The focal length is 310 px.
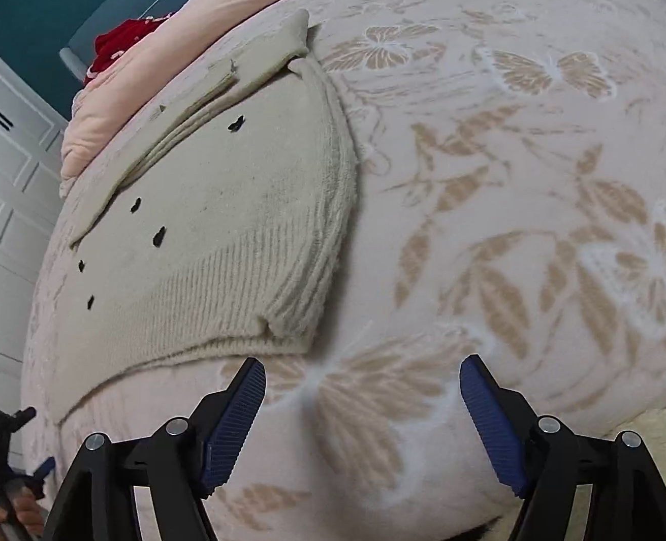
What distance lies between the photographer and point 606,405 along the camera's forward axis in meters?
0.08

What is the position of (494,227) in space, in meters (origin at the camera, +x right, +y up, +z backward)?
(0.073, 0.020, -0.129)

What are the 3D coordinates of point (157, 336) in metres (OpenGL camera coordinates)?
(-0.127, -0.045, -0.198)

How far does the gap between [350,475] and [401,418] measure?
1.38 inches

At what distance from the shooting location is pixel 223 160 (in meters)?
0.25

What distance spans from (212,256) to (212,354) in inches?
2.52

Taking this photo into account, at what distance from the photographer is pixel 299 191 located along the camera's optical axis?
18.2cm

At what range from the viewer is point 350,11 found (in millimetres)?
366

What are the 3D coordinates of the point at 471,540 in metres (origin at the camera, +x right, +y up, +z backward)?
(0.053, -0.110, -0.083)

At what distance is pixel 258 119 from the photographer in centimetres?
25.9

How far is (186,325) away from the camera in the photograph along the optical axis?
0.19m

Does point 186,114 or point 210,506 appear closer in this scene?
point 210,506

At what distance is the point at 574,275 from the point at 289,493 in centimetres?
16.3

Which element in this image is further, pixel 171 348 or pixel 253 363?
pixel 171 348

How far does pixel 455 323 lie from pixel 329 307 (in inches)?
2.38

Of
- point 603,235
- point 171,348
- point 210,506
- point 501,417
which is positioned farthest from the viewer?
point 171,348

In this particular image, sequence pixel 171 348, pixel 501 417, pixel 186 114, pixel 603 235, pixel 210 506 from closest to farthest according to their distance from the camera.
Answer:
pixel 501 417
pixel 603 235
pixel 210 506
pixel 171 348
pixel 186 114

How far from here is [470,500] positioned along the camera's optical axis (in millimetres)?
91

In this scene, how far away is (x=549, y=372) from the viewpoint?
0.313 ft

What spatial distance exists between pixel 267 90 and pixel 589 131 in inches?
11.64

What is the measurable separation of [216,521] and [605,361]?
0.22 metres

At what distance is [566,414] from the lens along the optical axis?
8.7 cm

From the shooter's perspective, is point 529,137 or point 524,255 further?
point 529,137
